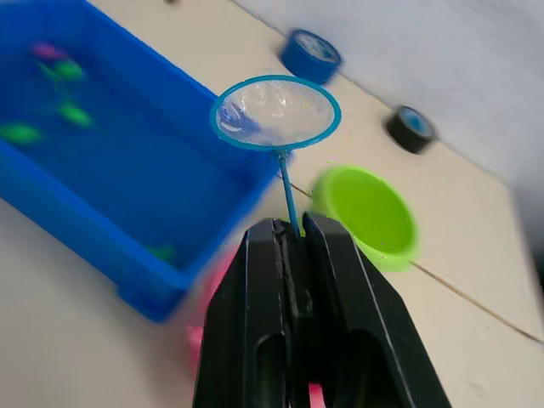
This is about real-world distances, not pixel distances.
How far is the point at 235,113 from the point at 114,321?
17.9 centimetres

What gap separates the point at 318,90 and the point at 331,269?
16.3 centimetres

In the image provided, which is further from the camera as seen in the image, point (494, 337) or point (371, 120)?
point (371, 120)

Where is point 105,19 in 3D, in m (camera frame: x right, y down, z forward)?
(-0.163, -0.178, 0.321)

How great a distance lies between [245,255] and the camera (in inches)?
2.76

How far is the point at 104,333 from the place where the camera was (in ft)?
0.79

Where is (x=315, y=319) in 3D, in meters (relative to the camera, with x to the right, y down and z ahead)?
(0.008, 0.022, 0.063)

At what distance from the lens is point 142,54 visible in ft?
1.07

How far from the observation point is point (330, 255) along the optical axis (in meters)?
0.07

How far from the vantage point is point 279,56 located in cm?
58.7

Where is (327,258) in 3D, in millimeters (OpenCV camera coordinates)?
(11, 12, 68)

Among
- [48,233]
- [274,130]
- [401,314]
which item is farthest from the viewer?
[48,233]

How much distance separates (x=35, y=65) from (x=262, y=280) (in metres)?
0.39

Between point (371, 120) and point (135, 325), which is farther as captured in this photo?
point (371, 120)

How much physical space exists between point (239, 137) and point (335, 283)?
0.14 meters

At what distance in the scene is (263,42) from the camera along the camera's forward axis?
1.950 ft

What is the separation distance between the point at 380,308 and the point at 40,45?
408 mm

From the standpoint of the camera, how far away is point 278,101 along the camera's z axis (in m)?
0.20

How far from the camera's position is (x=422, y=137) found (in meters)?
0.58

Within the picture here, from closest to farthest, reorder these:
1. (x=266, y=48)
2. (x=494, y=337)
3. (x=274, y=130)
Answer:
1. (x=274, y=130)
2. (x=494, y=337)
3. (x=266, y=48)

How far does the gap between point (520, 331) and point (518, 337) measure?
1.2cm

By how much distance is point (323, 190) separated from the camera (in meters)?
0.34

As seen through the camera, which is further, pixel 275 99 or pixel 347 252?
pixel 275 99
